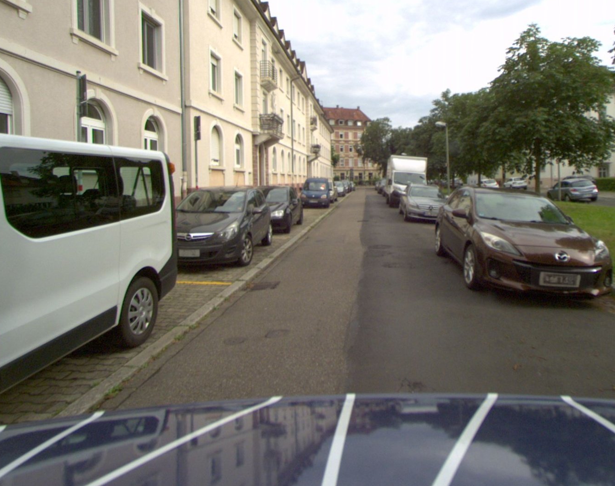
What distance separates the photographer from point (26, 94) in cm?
824

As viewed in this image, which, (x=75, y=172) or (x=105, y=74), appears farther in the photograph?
(x=105, y=74)

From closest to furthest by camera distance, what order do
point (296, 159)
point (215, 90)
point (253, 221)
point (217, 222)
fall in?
point (217, 222), point (253, 221), point (215, 90), point (296, 159)

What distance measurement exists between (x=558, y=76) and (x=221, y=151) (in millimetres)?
14086

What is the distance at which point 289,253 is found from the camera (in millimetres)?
10483

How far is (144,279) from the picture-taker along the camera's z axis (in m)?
4.49

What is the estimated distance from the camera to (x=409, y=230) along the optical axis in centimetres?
1088

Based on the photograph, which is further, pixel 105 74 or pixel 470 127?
pixel 470 127

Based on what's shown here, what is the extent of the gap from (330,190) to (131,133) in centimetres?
1456

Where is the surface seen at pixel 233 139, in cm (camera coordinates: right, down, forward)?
(-327, -475, 1916)

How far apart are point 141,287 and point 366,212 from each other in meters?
12.3

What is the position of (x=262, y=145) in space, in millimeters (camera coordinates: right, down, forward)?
(-2554, -5762, 24528)

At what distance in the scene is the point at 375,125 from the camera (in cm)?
7631

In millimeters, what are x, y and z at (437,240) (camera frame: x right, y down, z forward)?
(2648, -52, 8251)

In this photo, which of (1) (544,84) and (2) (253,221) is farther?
(1) (544,84)

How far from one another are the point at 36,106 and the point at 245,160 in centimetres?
1276

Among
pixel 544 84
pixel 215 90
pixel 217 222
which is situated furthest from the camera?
pixel 215 90

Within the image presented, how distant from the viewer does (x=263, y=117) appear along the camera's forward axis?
22486mm

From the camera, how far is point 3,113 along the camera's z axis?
798 cm

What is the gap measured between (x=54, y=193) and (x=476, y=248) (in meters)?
4.49

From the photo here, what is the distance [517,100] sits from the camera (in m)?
17.1

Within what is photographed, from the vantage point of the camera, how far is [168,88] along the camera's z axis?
1365 cm

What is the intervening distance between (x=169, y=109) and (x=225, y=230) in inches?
302
